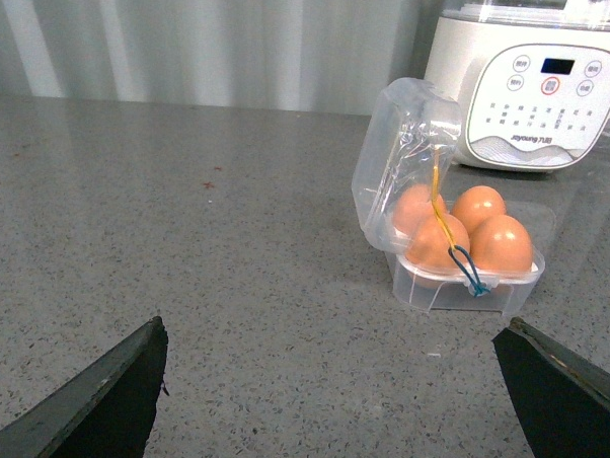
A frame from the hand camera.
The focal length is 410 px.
1. how much to nudge the hand left or right for the smooth orange-brown egg near <502, 243>
Roughly is fine. Spell it out.
twelve centimetres right
2. In this picture, how far from the camera is the smooth orange-brown egg near <502, 243>? Roughly is fine. Spell it out.
twenty-five centimetres
